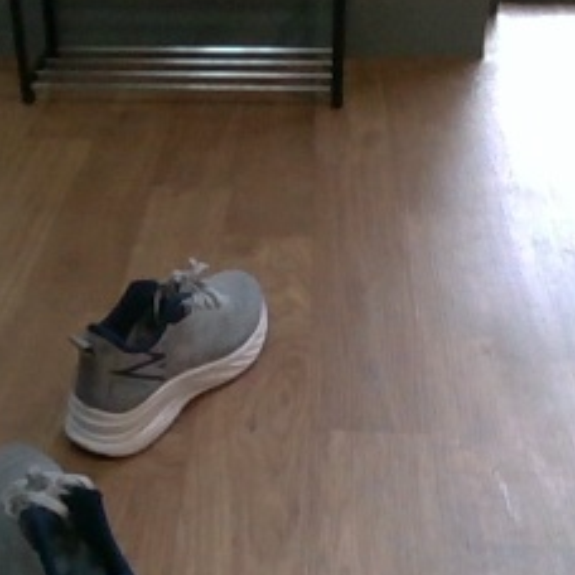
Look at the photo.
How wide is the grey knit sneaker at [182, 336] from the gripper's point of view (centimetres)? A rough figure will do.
10
